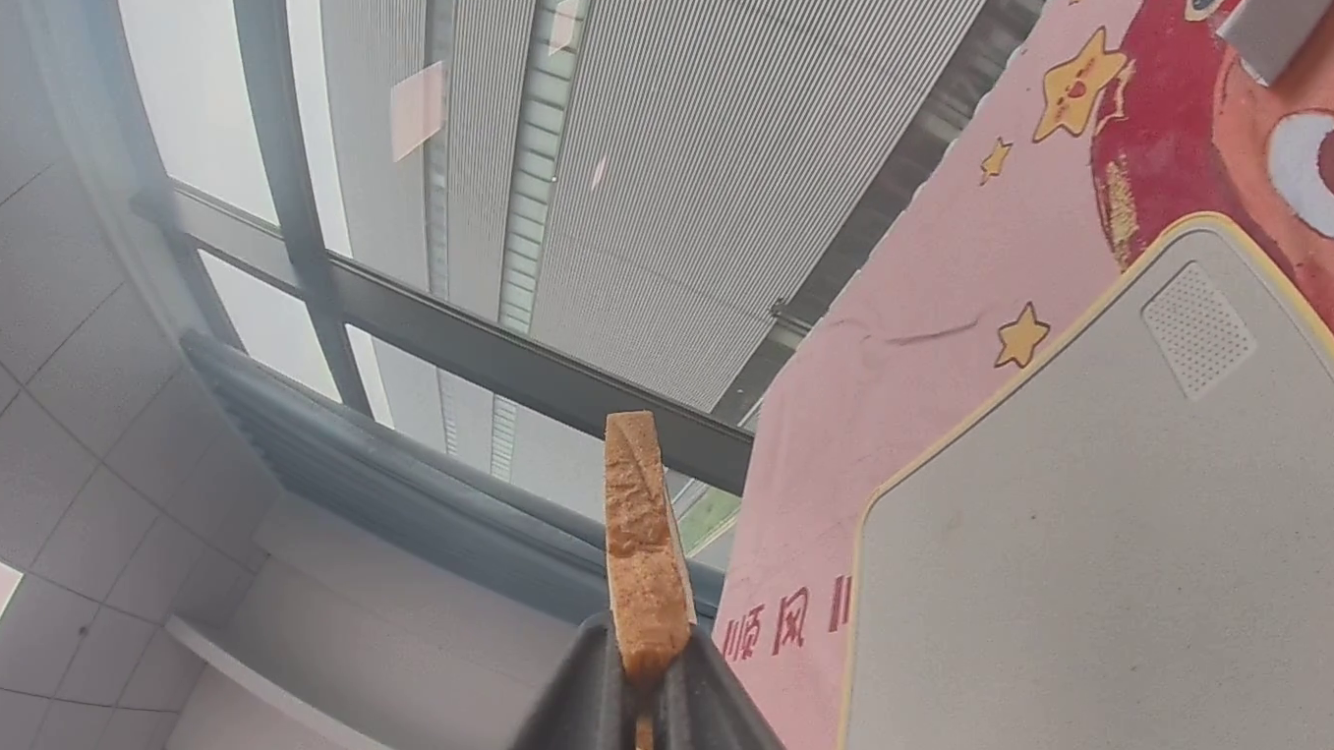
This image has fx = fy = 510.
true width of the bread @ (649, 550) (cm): 1.4
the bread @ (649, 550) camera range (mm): 91
